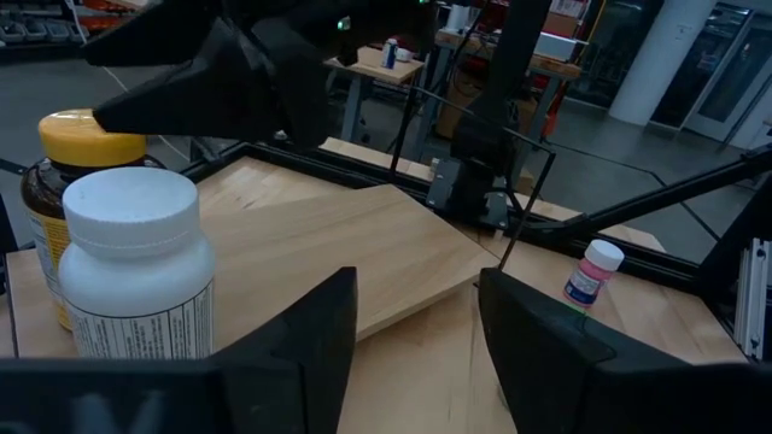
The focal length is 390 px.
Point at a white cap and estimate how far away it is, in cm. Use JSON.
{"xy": [133, 217], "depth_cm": 15.5}
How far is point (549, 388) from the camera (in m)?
0.071
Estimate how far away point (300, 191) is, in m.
0.565
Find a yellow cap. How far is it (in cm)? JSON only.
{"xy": [79, 145], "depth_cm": 19.6}
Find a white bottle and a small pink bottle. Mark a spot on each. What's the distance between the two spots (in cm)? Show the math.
White bottle: pixel (138, 259), depth: about 16.4 cm
Small pink bottle: pixel (604, 257), depth: about 44.7 cm
Gap in the image plane: about 35.6 cm
Depth gap = 44.7 - 16.4 = 28.3 cm
Total distance = sqrt(gap in the image plane^2 + depth gap^2) = sqrt(35.6^2 + 28.3^2) = 45.5 cm
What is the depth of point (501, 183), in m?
0.618
